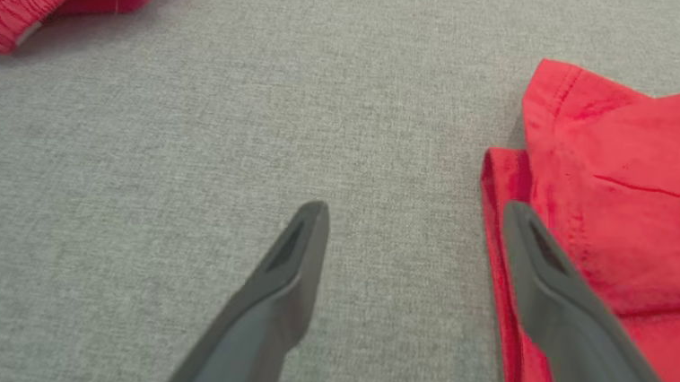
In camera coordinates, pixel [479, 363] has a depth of 13 cm.
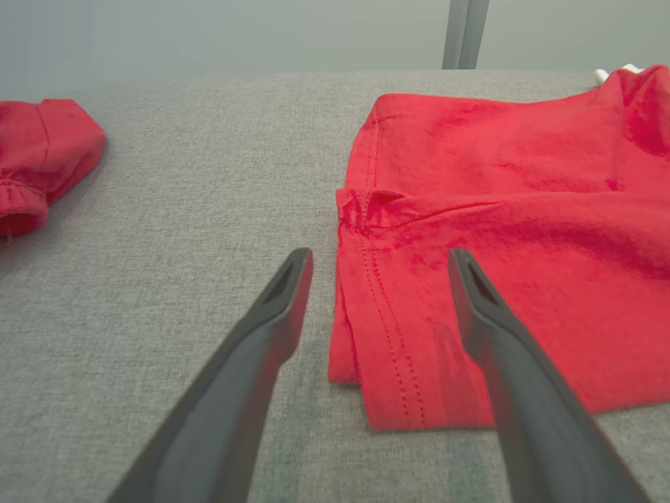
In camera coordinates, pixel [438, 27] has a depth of 55 cm.
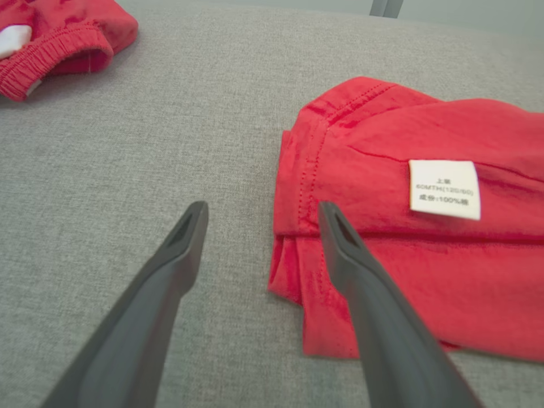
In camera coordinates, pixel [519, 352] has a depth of 12 cm.
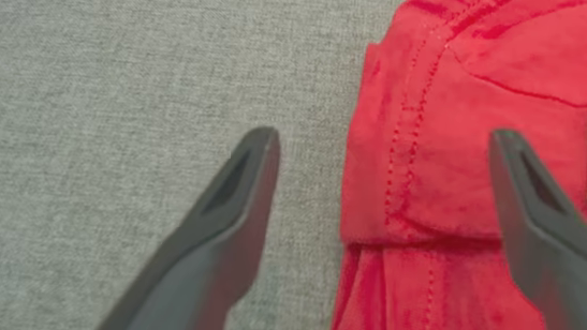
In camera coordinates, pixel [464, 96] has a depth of 12 cm.
